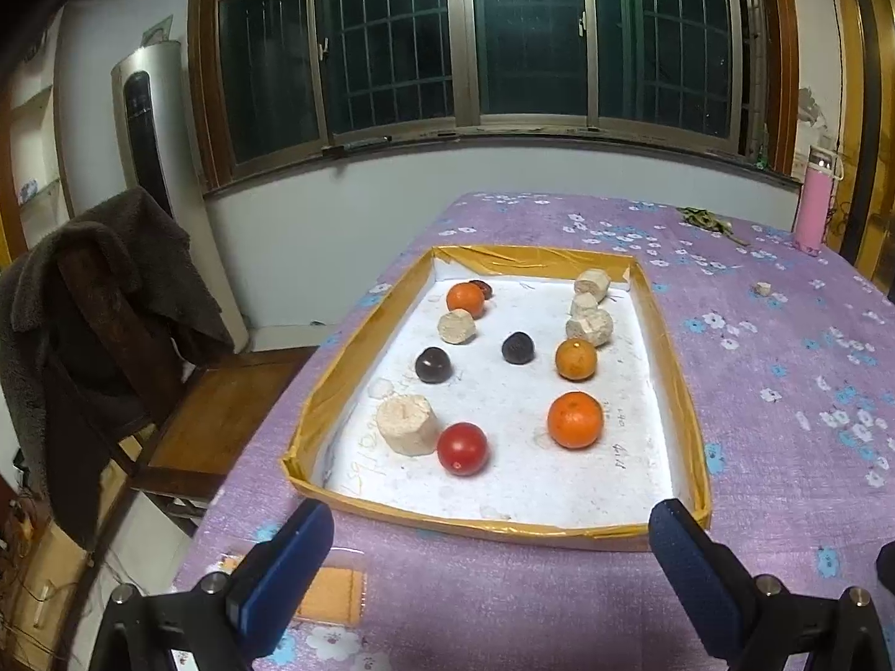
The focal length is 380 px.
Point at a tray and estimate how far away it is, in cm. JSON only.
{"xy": [495, 525], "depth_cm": 15.4}
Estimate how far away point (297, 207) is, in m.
1.387
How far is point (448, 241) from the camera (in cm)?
50.7
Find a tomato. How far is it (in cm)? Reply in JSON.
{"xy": [463, 448], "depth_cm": 20.5}
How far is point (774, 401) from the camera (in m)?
0.250
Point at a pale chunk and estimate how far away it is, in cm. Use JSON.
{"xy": [406, 424], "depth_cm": 21.6}
